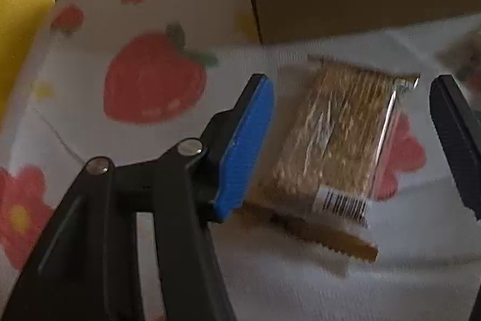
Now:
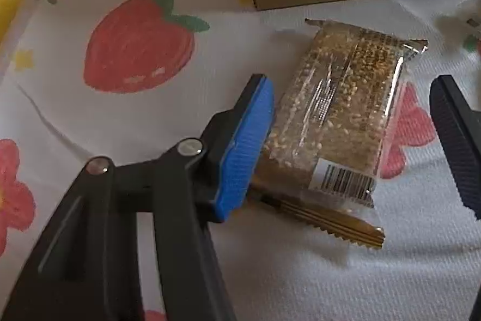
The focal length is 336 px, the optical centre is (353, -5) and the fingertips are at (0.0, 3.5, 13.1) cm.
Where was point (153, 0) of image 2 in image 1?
[165, 35]
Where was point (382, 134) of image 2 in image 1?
[376, 162]
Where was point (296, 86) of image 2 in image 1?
[299, 122]
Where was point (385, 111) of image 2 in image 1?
[379, 141]
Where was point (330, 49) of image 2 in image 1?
[329, 87]
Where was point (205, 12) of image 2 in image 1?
[214, 48]
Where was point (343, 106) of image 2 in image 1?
[341, 138]
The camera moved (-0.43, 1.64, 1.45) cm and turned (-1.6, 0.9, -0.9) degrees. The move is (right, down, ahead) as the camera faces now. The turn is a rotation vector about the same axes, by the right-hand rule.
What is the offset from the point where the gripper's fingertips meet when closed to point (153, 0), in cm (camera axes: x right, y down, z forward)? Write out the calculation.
In image 1: (165, 35)
Lens distortion: too large to triangulate
Depth ≈ 18.7 cm
Right of the camera ≈ -12.8 cm
Down from the camera ≈ 0.3 cm
From the fingertips = (right, down, depth) − fingertips = (-12.8, 0.3, 18.7) − (0.0, 3.5, 13.1) = (-12.8, -3.2, 5.6) cm
Would closing now pinch that exact spot? no
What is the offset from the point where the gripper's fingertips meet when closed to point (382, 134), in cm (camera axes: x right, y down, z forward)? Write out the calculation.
In image 1: (376, 162)
Lens distortion: too large to triangulate
Depth ≈ 11.5 cm
Right of the camera ≈ 1.1 cm
Down from the camera ≈ 5.1 cm
From the fingertips = (right, down, depth) − fingertips = (1.1, 5.1, 11.5) − (0.0, 3.5, 13.1) = (1.1, 1.6, -1.6) cm
Would closing now pinch that exact spot? maybe
